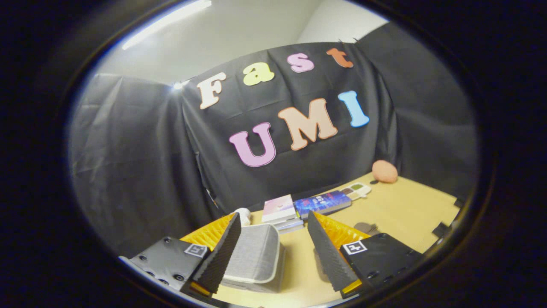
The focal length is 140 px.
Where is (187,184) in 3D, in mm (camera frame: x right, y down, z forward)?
(-701, 226, 932)

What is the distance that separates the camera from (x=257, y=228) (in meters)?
0.391

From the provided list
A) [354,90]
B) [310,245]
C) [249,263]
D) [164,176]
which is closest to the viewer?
[249,263]

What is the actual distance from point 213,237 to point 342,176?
1037mm

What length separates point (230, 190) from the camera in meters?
1.038

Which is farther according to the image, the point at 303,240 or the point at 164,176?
the point at 164,176

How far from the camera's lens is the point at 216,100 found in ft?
3.080

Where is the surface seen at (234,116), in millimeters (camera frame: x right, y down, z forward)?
(-305, -363, 947)

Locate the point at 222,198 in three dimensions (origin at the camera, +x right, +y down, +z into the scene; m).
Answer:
(-0.440, 0.363, 1.050)

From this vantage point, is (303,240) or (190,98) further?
(190,98)

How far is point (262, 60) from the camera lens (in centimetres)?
86.5

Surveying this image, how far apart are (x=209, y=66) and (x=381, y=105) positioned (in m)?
1.617

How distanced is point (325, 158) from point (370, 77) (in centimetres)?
95.4

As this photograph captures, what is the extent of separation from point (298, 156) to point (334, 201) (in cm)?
45.4

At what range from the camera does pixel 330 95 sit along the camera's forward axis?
34.73 inches

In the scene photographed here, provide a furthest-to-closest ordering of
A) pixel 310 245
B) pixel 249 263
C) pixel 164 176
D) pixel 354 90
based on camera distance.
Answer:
pixel 354 90, pixel 164 176, pixel 310 245, pixel 249 263

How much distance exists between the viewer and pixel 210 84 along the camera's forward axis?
36.25 inches

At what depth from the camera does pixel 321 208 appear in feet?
1.900

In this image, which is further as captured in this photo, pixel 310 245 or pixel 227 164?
pixel 227 164

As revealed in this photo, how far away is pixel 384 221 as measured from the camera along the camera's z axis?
364 millimetres

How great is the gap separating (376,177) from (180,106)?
5.369 ft

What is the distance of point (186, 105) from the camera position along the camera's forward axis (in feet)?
3.141

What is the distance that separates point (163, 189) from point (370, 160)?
1.521 m
